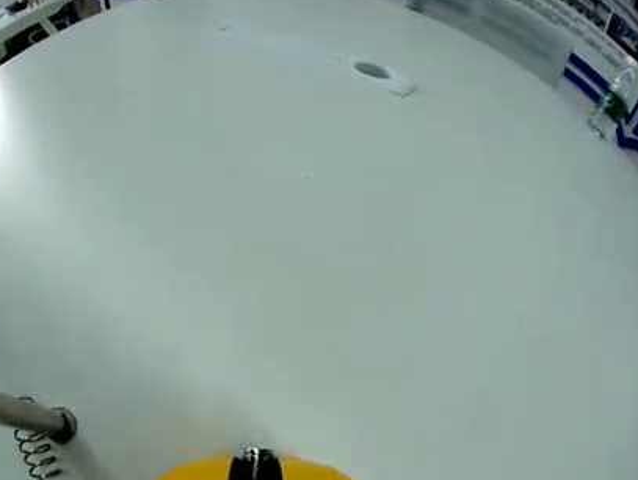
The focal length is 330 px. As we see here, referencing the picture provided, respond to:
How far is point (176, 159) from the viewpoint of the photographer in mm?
195

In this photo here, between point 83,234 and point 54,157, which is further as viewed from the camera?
point 54,157

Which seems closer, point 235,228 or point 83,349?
point 83,349

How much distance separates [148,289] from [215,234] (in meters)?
0.044

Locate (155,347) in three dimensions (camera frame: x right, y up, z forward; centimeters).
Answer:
(-6.9, -4.5, 12.3)

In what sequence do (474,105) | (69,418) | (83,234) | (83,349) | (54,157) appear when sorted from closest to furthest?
(69,418)
(83,349)
(83,234)
(54,157)
(474,105)

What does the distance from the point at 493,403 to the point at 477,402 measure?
0.011 meters

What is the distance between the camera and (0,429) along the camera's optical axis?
80 millimetres

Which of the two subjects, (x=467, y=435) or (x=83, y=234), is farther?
(x=83, y=234)

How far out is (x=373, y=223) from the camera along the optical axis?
18.5 centimetres

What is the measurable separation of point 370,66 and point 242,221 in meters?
0.269

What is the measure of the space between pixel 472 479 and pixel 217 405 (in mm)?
122

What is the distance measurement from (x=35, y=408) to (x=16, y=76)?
21.74 inches

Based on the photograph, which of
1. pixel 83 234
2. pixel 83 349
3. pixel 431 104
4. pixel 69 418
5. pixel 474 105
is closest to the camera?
pixel 69 418

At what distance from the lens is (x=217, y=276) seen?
14.9cm

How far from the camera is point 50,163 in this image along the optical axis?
185mm

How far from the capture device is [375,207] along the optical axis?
0.633 feet

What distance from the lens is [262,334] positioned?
0.136m

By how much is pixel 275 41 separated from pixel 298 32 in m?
0.061

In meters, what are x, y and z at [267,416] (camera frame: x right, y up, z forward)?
(-0.019, -0.069, 0.115)

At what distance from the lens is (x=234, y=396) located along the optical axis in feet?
0.386

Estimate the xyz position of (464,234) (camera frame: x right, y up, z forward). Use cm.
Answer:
(9.2, 0.7, 19.5)

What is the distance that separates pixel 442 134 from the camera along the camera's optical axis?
0.267 meters
